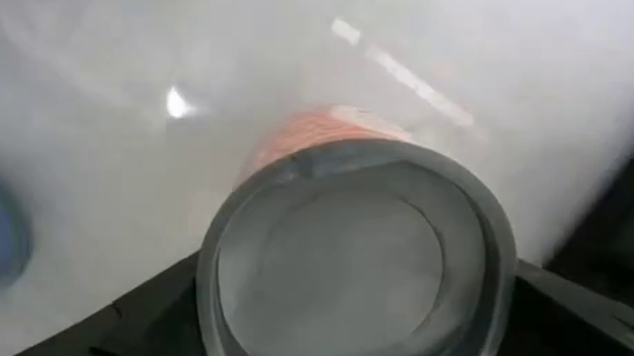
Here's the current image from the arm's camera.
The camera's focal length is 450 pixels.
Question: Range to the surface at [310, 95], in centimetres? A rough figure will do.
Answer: 21 cm.

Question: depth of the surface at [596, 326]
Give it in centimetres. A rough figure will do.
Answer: 7 cm.

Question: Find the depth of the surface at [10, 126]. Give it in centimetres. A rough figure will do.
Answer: 20 cm.

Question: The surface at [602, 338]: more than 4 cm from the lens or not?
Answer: Yes.

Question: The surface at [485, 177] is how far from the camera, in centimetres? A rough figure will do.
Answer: 23 cm.

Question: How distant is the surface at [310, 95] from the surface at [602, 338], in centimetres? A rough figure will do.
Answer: 17 cm.

